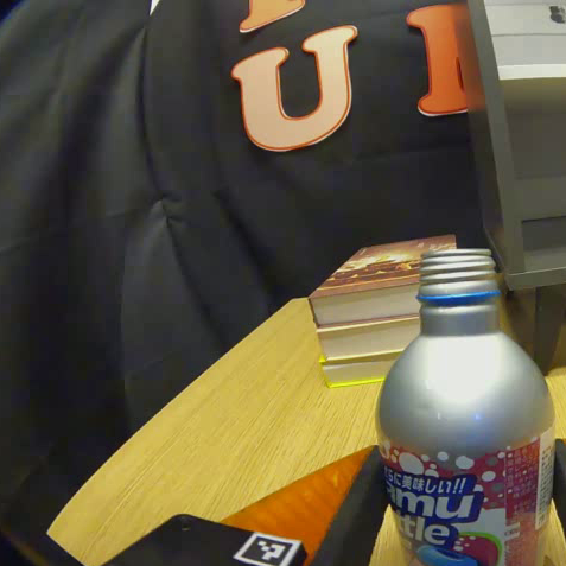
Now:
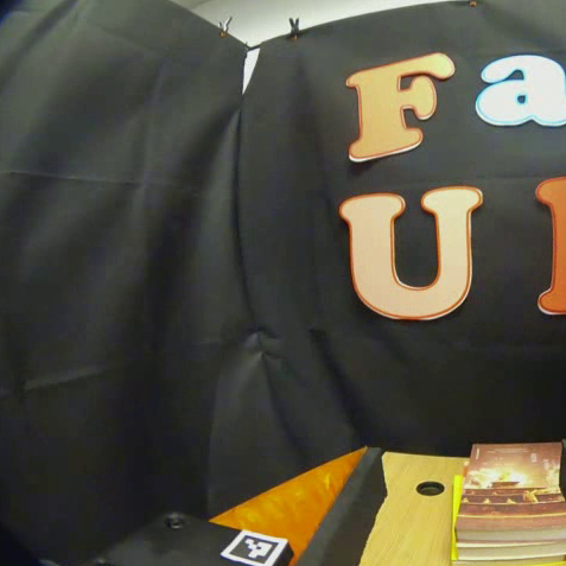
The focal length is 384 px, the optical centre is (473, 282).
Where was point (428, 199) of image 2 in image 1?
[308, 43]
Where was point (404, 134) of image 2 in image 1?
[288, 4]
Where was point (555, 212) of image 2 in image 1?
[426, 33]
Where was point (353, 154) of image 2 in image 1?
[242, 28]
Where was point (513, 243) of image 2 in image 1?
[390, 64]
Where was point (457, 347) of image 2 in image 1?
[346, 164]
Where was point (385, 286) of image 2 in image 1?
[273, 123]
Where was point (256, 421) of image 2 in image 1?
[167, 289]
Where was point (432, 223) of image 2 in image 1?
[313, 61]
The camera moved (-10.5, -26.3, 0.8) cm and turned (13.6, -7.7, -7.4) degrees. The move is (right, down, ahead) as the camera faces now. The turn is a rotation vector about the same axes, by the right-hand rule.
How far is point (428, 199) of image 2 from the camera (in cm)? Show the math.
Same point in image 1: (308, 43)
Lens distortion: too large to triangulate
Estimated depth: about 79.4 cm
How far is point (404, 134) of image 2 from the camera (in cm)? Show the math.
Same point in image 1: (288, 4)
Lens distortion: too large to triangulate
Estimated depth: about 80.8 cm
